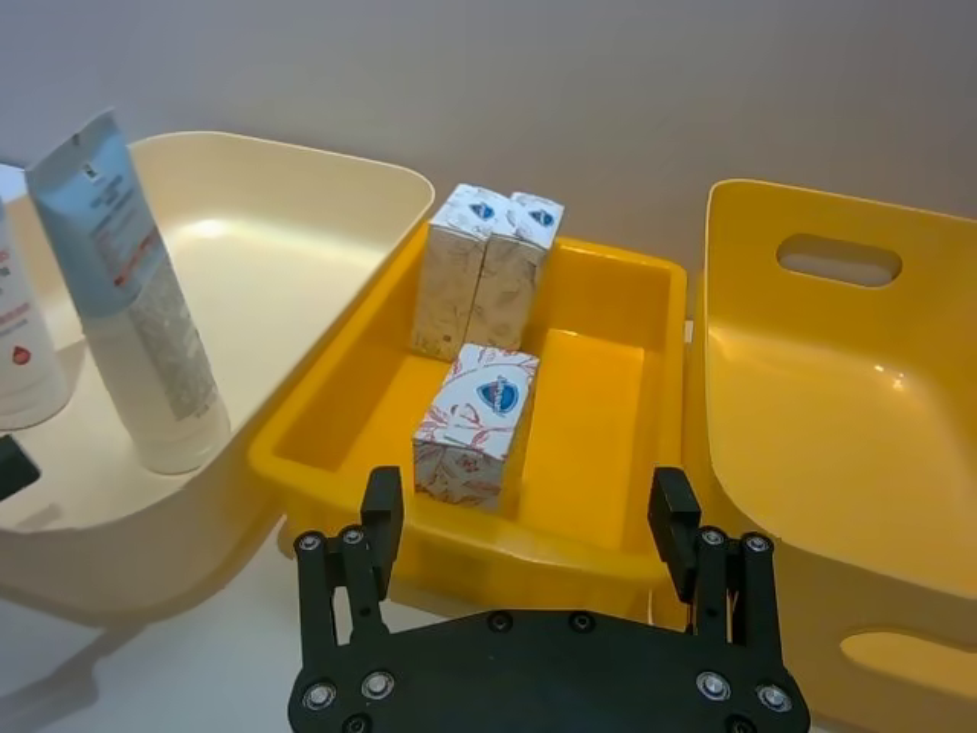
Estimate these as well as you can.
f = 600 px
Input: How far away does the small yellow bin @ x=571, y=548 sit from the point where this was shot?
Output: About 22.6cm.
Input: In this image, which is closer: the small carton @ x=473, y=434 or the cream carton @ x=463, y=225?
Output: That would be the small carton.
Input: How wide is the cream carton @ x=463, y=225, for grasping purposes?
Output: Maybe 3.4cm.
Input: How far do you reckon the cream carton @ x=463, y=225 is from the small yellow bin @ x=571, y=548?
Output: That's roughly 19.6cm.
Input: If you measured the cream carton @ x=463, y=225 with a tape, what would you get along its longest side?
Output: 11.2cm or so.
